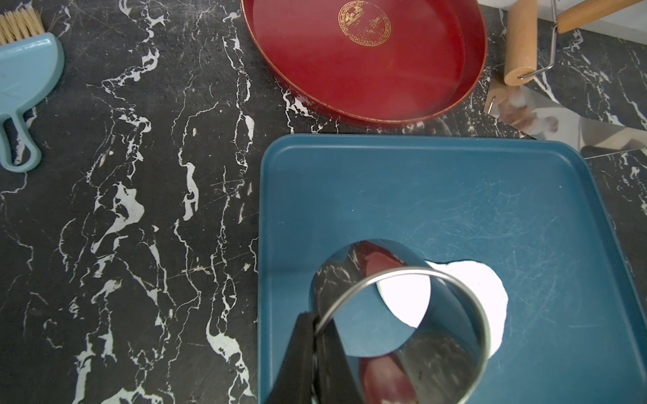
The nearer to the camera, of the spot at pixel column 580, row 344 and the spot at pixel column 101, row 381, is the spot at pixel column 101, row 381.
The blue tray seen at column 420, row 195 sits 23.4 centimeters from the camera.
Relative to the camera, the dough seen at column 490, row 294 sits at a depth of 21.2 centimeters.
